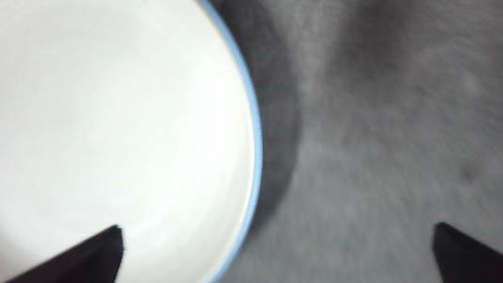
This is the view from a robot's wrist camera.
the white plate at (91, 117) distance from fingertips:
14.8 centimetres.
